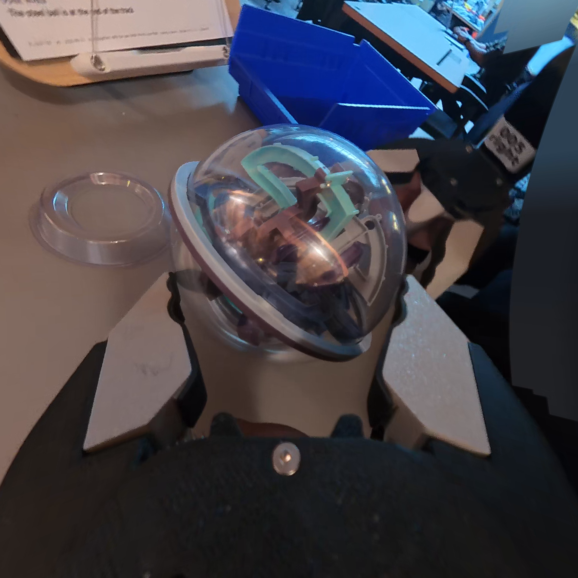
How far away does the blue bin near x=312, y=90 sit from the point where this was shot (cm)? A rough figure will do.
Somewhere near 49 centimeters.
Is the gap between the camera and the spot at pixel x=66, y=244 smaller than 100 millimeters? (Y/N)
N
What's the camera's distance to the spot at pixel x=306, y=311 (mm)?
Estimated at 108 millimeters.
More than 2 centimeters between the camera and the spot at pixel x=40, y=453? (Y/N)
Y
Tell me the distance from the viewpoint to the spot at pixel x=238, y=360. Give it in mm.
Close to 210 millimeters.
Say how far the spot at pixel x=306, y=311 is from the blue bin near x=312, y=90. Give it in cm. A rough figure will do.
Estimated: 56 centimeters.
